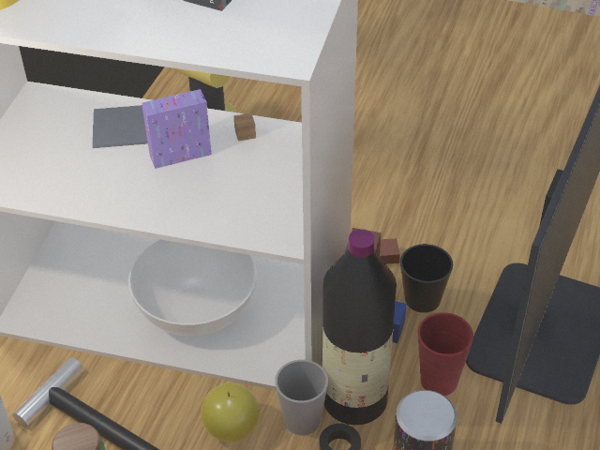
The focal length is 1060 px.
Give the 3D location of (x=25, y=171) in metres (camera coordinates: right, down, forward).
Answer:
(-0.352, -0.069, 1.362)

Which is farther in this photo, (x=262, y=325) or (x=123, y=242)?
(x=123, y=242)

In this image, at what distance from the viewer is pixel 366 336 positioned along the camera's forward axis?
127.4 cm

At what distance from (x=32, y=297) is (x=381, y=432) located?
0.552m

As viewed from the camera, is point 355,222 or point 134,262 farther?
point 355,222

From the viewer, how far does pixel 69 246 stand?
1633 millimetres

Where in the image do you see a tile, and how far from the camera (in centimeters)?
(118, 127), 141.5 centimeters

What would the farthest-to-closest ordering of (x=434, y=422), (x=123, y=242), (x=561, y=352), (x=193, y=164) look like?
(x=123, y=242), (x=561, y=352), (x=193, y=164), (x=434, y=422)

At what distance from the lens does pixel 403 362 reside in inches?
58.21

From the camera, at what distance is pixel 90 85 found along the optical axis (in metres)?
2.018

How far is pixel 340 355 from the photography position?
1.310m

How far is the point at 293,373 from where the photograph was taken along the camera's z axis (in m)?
1.383

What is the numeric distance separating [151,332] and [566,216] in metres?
0.610

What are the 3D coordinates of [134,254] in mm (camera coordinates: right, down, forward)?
(-253, 45, 1618)

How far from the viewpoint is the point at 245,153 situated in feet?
4.530

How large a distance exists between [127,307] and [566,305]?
63.7cm

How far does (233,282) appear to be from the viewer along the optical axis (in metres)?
1.550

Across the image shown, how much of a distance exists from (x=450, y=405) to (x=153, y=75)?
4.052 ft
